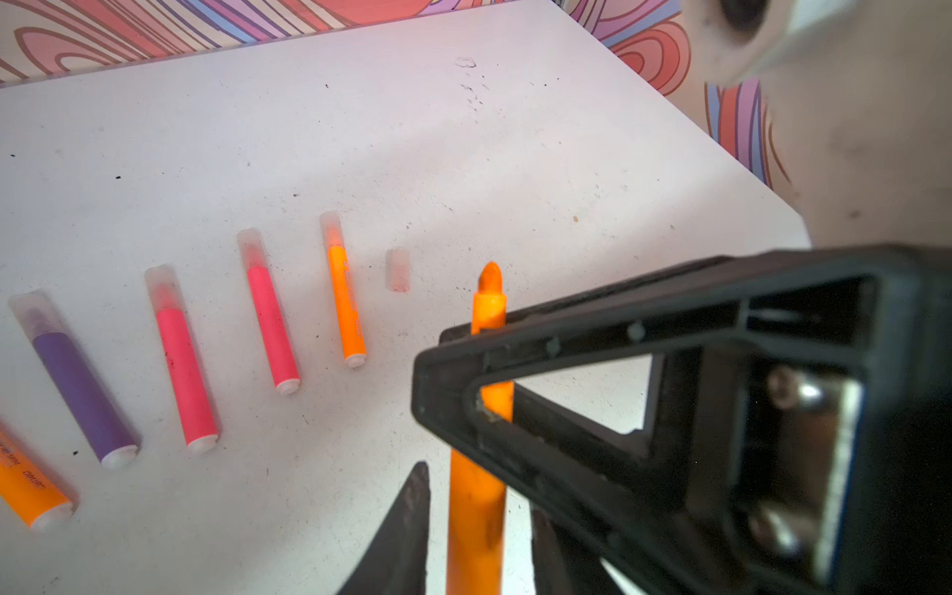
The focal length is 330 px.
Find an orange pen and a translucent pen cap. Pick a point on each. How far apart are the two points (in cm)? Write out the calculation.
Orange pen: at (348, 321), depth ≈ 25.8 cm
Translucent pen cap: at (332, 232), depth ≈ 29.2 cm
Gap in the image plane ≈ 7.5 cm
Depth gap = 29.2 - 25.8 = 3.4 cm
Distance = √(gap in the image plane² + depth gap²) = √(7.5² + 3.4²) = 8.2 cm
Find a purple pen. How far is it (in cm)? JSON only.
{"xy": [84, 395], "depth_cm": 20.7}
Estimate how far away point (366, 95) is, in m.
0.40
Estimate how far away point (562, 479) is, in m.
0.07
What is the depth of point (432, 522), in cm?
22.2
